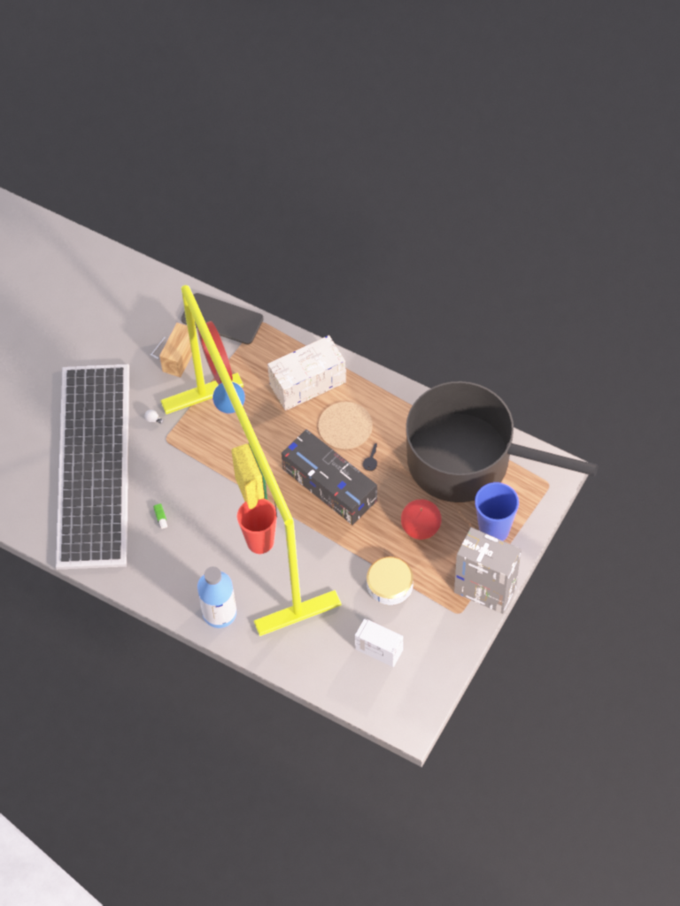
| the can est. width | 0.08 metres |
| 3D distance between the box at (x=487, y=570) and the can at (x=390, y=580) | 0.21 metres |
